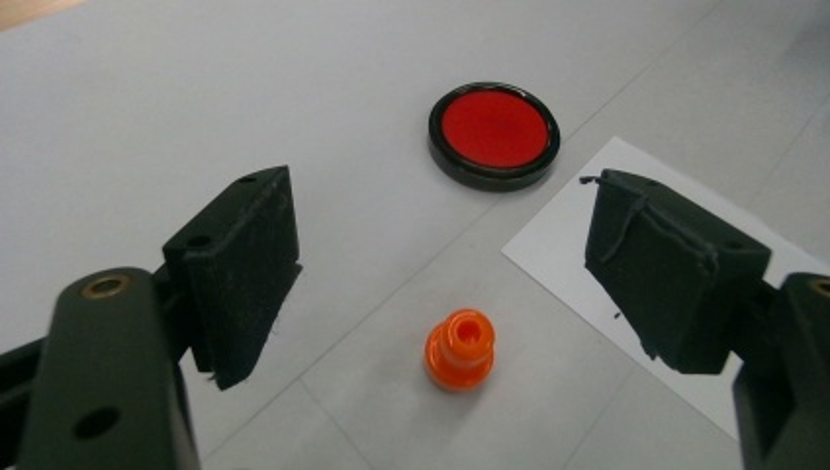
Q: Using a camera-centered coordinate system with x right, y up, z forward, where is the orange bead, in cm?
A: (1.6, -3.5, 14.4)
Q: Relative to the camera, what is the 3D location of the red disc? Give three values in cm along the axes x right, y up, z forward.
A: (4.1, 5.7, 22.2)
